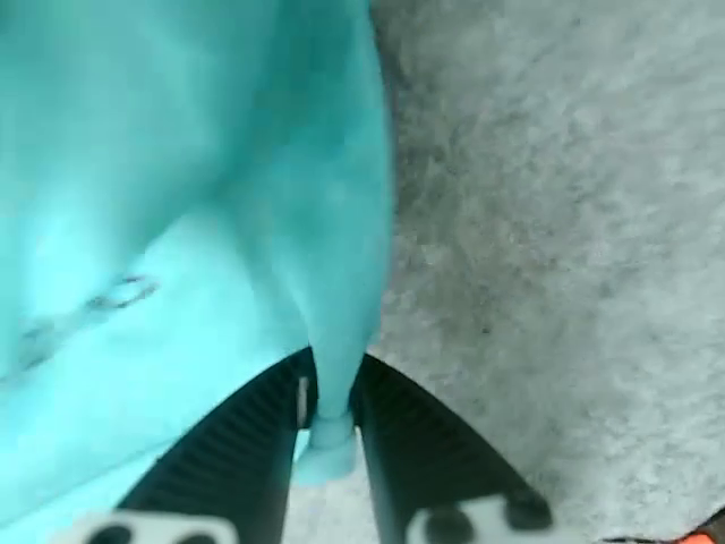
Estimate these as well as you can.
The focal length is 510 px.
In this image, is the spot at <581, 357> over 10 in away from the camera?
nope
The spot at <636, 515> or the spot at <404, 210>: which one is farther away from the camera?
Farther: the spot at <636, 515>
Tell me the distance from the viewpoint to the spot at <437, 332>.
I'd say 6.2 in.
